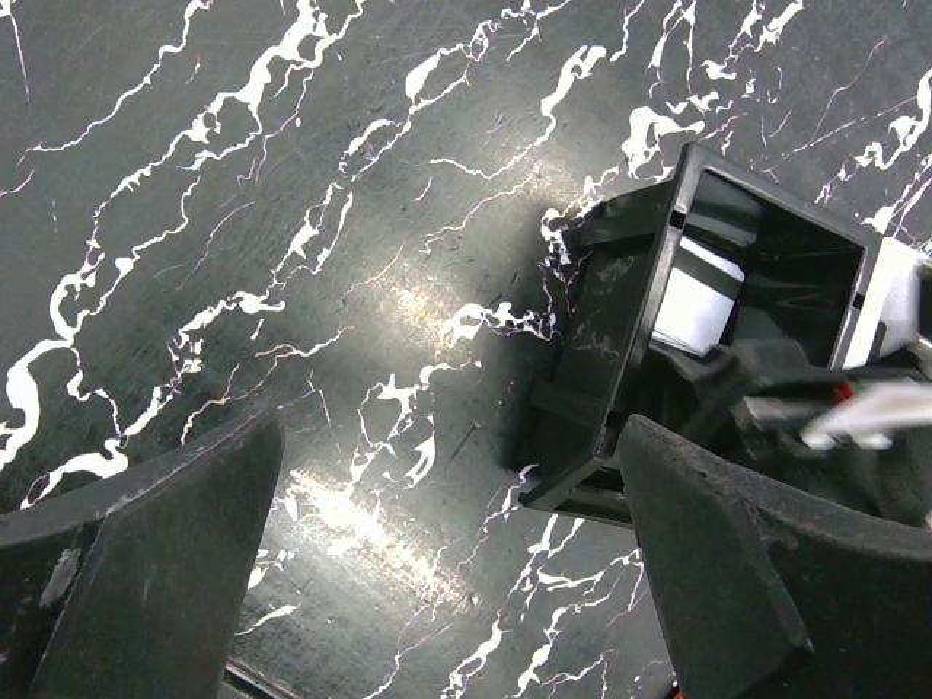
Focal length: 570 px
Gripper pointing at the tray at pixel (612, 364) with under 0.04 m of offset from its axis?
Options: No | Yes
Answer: No
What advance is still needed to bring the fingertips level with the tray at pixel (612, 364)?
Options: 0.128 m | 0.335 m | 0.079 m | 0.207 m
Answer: 0.079 m
